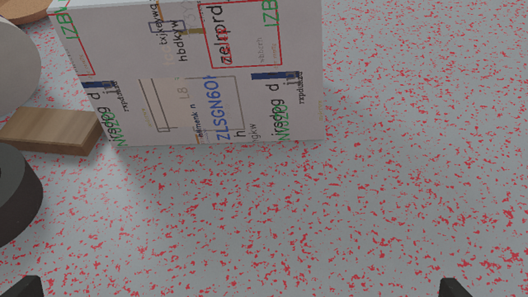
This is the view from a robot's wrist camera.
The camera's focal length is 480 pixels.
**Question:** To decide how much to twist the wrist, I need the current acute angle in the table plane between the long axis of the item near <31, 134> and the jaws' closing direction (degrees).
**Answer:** 11°

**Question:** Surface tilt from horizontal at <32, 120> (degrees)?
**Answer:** 0°

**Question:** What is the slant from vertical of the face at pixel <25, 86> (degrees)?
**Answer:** 0°

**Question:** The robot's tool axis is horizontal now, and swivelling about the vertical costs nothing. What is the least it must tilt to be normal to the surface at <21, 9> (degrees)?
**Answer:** 90°

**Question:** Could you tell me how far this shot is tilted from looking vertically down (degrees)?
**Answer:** 44°

